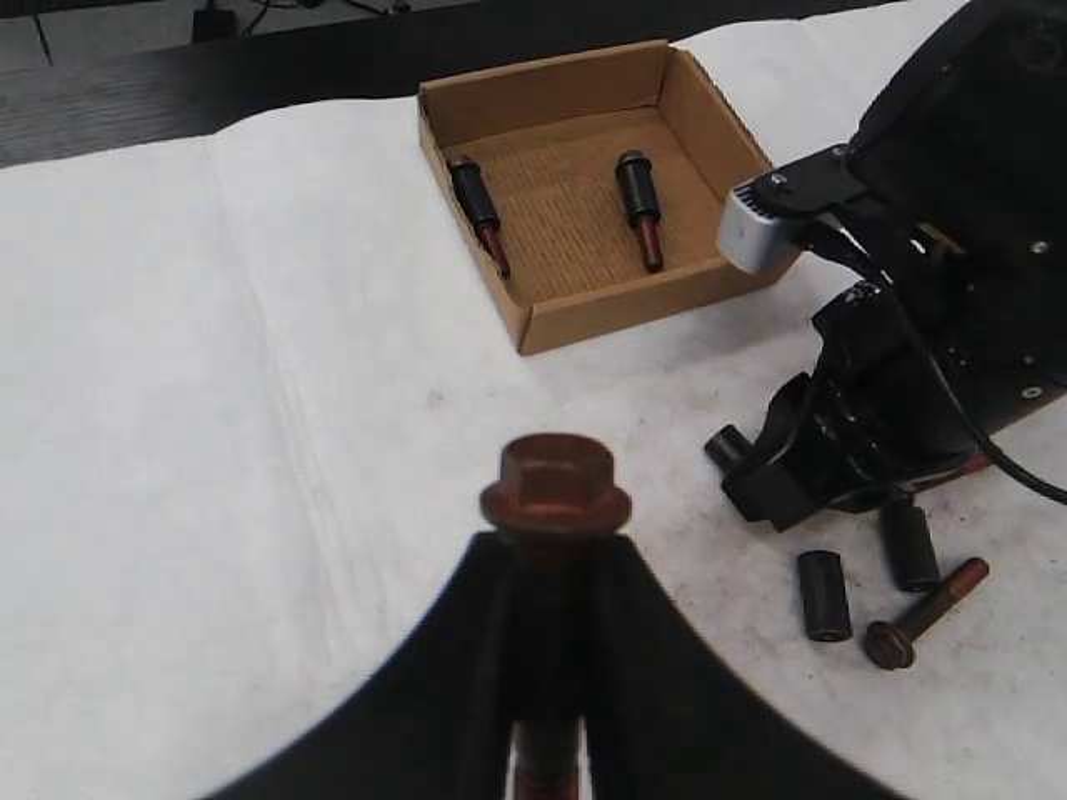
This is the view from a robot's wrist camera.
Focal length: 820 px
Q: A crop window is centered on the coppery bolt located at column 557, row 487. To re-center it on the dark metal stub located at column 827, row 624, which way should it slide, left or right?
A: right
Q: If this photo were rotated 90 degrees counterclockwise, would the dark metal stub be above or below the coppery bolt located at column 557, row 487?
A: above
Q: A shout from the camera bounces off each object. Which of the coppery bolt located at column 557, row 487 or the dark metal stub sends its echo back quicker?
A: the coppery bolt
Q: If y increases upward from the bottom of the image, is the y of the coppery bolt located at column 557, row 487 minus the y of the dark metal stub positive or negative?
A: positive
